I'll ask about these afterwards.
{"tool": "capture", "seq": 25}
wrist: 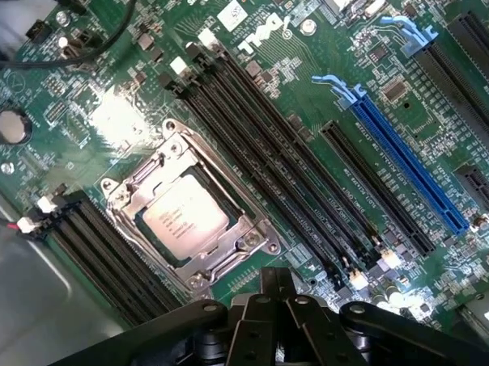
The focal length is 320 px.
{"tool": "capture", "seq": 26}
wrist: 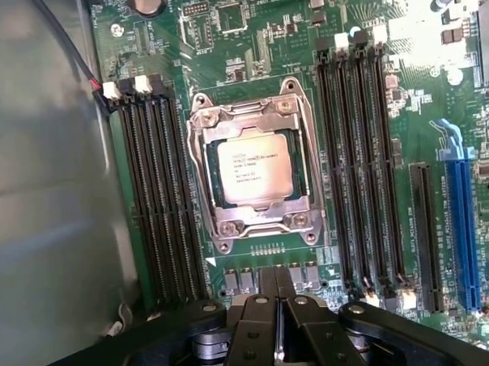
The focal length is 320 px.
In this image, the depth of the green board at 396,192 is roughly 186mm.
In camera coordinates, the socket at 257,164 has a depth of 192mm.
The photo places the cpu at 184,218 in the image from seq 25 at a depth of 188mm.
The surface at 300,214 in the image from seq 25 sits 182mm from the camera.
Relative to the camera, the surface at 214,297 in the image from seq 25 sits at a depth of 201mm.
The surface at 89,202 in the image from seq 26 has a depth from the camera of 183mm.
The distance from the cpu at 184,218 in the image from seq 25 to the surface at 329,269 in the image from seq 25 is 89mm.
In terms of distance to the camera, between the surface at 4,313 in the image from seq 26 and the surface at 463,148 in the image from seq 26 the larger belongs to the surface at 463,148 in the image from seq 26.
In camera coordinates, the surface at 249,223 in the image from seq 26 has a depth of 197mm.
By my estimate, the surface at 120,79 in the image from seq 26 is 206mm from the camera.
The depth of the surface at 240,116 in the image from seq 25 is 180mm.
